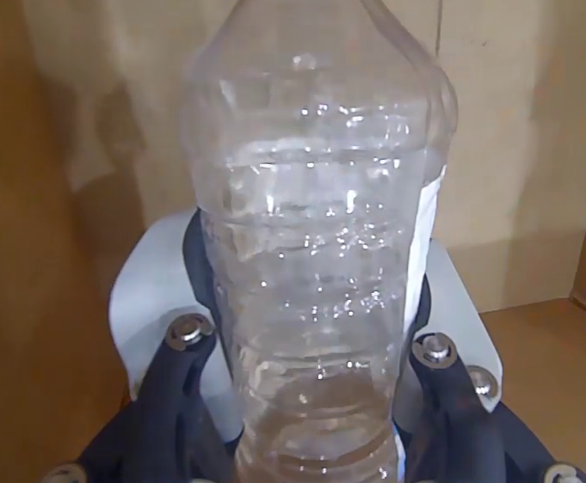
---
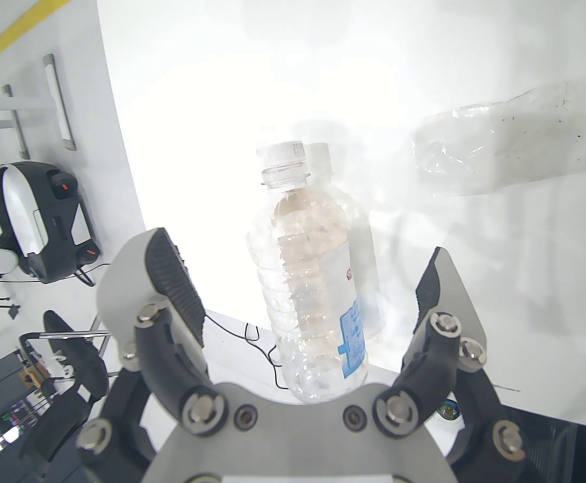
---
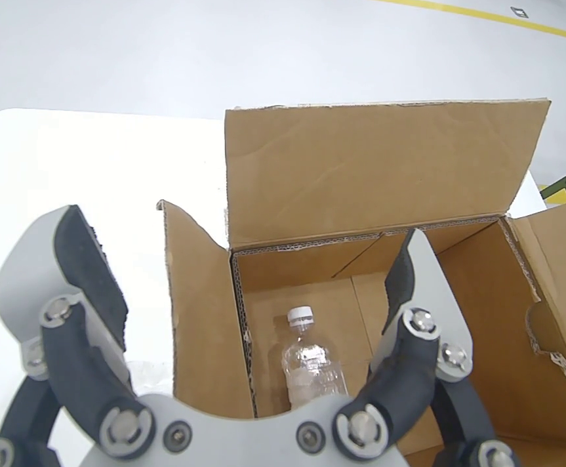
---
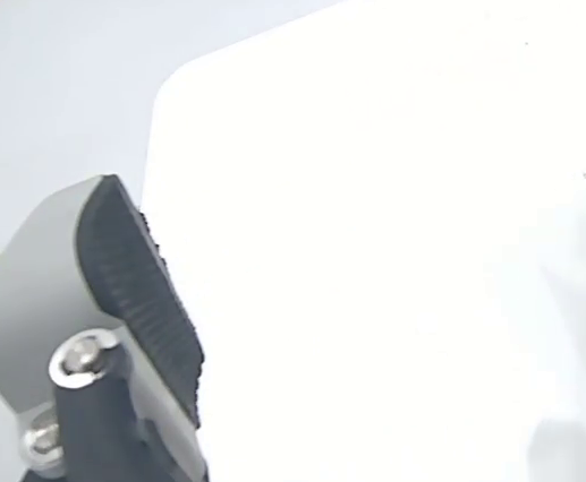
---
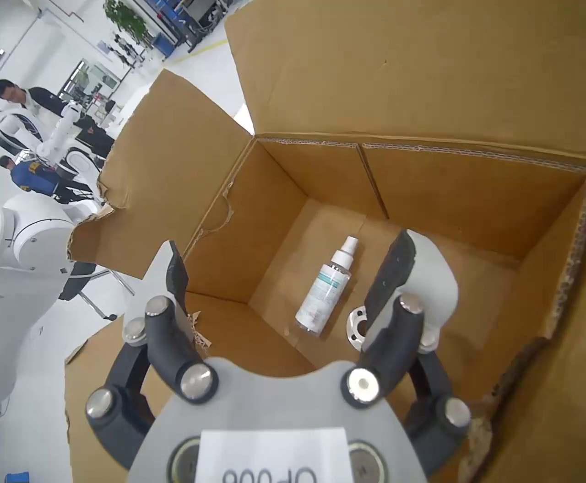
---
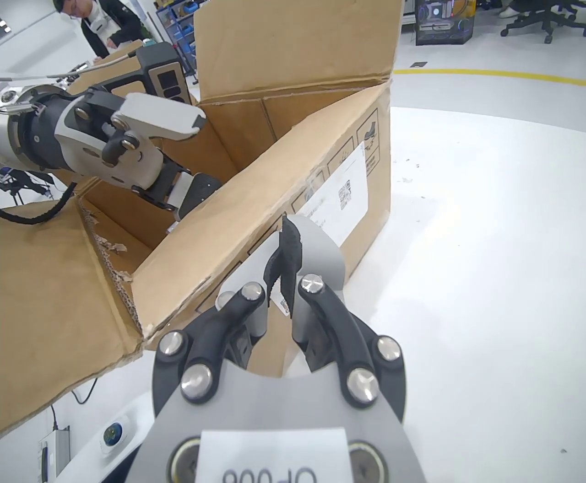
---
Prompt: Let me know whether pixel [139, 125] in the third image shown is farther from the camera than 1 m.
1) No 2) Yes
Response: 1) No

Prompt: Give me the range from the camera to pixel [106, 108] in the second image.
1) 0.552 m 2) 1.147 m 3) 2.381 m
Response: 2) 1.147 m

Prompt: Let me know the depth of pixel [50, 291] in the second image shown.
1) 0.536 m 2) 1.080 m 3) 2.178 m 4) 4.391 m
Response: 3) 2.178 m

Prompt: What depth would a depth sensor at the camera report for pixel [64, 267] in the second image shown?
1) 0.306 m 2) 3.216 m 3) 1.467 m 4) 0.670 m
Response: 3) 1.467 m

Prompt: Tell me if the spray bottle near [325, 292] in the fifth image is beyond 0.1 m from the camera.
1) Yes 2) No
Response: 1) Yes

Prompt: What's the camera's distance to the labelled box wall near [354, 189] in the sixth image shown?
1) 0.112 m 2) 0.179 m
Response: 2) 0.179 m

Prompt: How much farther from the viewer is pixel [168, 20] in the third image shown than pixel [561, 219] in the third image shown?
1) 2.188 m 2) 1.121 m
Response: 2) 1.121 m

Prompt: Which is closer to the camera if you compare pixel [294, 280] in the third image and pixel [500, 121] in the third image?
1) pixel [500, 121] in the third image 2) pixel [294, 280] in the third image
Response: 1) pixel [500, 121] in the third image

